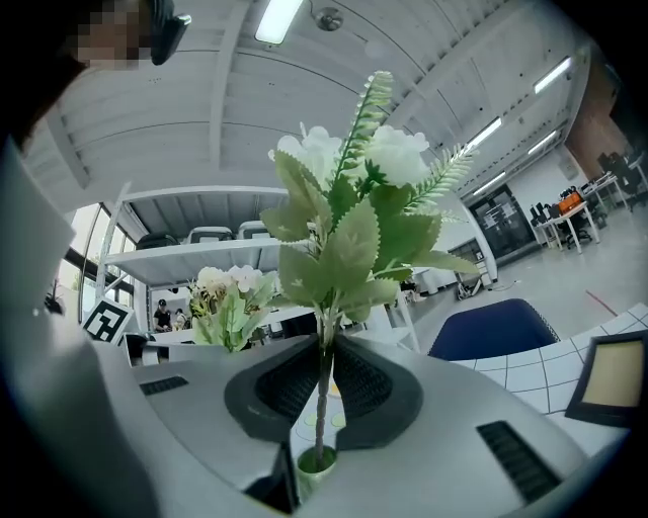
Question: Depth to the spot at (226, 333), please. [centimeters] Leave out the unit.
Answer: 18.2

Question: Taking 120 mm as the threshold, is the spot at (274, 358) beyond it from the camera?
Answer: No

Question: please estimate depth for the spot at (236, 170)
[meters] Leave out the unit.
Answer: 1.599

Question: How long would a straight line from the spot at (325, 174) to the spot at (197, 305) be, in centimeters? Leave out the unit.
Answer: 24.5

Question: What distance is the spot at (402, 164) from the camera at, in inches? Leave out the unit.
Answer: 3.4

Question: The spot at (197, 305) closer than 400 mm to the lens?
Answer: Yes

